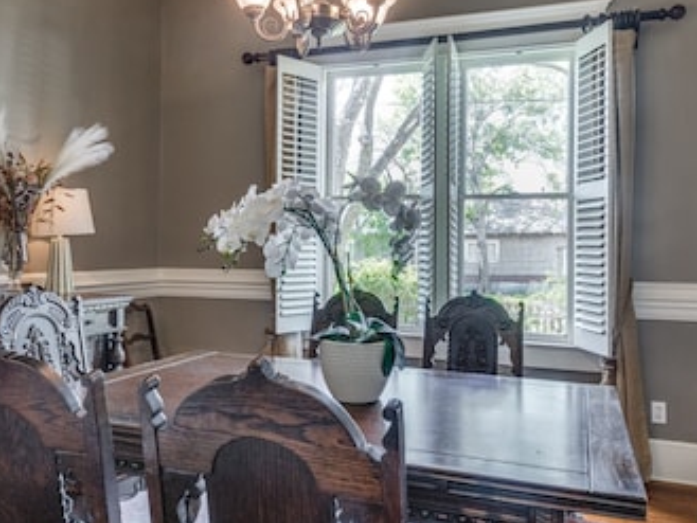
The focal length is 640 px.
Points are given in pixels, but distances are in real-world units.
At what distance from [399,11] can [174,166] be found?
5.96 feet

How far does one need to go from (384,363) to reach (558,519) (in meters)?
0.65

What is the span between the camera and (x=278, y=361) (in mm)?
2524

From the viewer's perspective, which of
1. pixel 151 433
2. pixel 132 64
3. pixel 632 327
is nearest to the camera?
pixel 151 433

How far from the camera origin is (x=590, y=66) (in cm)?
343

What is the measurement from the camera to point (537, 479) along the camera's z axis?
4.22 ft

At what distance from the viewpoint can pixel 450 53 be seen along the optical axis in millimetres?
3725

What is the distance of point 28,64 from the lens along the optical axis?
346 cm

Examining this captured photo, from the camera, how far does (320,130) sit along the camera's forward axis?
13.6 ft

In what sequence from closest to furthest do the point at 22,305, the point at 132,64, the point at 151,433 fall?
the point at 151,433, the point at 22,305, the point at 132,64

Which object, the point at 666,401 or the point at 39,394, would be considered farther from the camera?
the point at 666,401

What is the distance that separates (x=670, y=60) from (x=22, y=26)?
342cm

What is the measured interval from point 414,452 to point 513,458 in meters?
0.22

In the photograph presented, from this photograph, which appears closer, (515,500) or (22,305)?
(515,500)

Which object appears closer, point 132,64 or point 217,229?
point 217,229

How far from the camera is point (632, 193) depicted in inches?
131

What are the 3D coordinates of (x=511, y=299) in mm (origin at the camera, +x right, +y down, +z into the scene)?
(947, 220, 3741)

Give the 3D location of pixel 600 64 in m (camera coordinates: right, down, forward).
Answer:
(1.32, -1.04, 3.37)

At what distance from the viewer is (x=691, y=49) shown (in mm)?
3324

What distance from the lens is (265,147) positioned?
411cm

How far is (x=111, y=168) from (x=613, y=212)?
296cm

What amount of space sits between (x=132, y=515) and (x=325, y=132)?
8.14 feet

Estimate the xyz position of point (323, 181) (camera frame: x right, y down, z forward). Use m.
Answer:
(-0.16, -0.52, 4.17)
